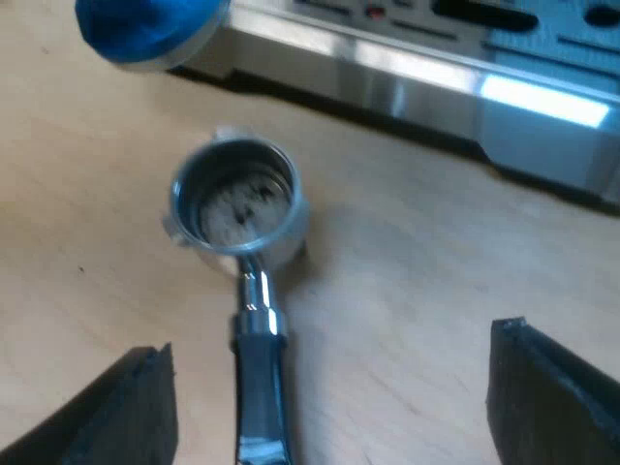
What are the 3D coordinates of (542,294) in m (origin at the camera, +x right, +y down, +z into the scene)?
(0.108, 0.025, 0.289)

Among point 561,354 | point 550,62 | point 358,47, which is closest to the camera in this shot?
point 561,354

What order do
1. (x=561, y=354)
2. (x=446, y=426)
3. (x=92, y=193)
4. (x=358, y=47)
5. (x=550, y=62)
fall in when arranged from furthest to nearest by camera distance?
(x=92, y=193), (x=358, y=47), (x=550, y=62), (x=446, y=426), (x=561, y=354)

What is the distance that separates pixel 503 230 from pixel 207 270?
15.7 cm

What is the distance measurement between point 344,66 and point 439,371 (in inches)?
6.46

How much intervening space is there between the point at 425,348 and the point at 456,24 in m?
0.166

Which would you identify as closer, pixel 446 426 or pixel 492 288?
pixel 446 426

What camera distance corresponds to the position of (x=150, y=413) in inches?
3.85

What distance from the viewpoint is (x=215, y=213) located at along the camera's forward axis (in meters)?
0.276

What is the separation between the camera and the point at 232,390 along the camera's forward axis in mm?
282

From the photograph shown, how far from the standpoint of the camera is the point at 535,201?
0.315 meters

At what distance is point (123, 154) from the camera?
1.208 ft

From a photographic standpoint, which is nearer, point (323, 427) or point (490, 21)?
point (323, 427)

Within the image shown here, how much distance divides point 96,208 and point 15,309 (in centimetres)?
7.1

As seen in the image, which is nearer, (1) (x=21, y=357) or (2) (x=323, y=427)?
(2) (x=323, y=427)

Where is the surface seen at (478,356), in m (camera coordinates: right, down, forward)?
(0.074, 0.053, 0.277)

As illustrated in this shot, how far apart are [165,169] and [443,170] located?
165mm

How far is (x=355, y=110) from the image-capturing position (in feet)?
1.190

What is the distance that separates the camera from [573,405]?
8.2 cm

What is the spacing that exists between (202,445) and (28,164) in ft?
0.713

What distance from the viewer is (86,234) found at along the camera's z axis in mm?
340

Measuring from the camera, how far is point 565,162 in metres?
0.288

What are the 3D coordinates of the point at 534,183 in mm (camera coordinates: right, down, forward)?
(116, -32, 321)
